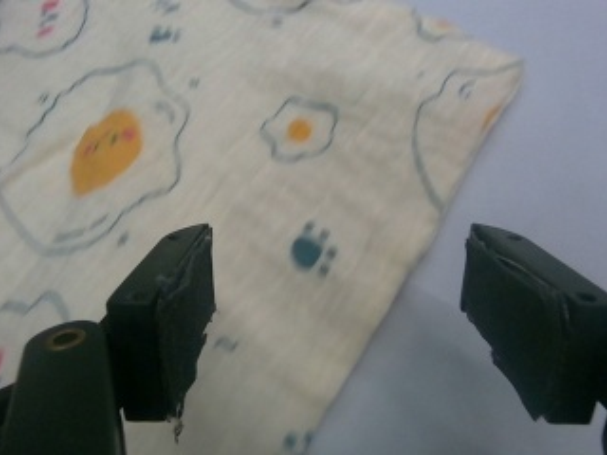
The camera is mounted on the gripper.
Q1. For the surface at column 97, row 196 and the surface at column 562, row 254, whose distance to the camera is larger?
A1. the surface at column 97, row 196

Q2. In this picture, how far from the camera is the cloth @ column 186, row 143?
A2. 6.3in

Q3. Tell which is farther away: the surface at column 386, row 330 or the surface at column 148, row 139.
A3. the surface at column 148, row 139

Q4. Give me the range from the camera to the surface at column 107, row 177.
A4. 6.1in

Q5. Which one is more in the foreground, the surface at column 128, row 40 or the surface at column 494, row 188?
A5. the surface at column 494, row 188

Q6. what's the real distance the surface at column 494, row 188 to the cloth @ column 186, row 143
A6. 4.5in

